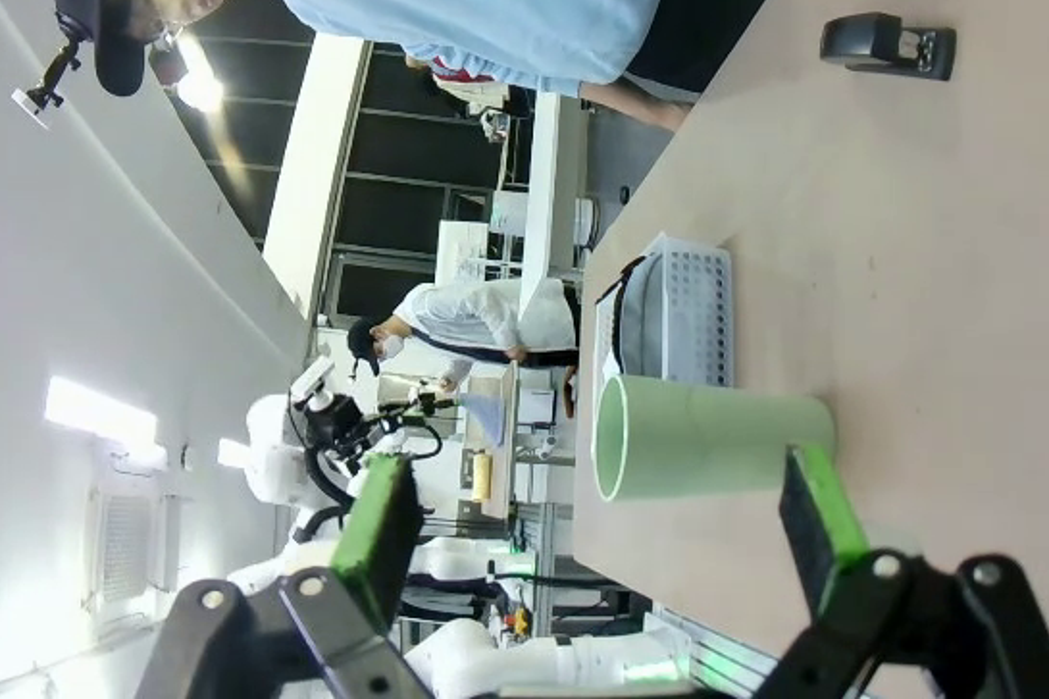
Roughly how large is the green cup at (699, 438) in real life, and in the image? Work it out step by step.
True span ≈ 17.4 cm
Edges: (593, 438), (834, 438)
Span in the image = 834 - 593 = 241 px
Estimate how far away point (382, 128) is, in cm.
597.9
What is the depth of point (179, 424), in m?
3.193
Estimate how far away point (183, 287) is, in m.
3.255
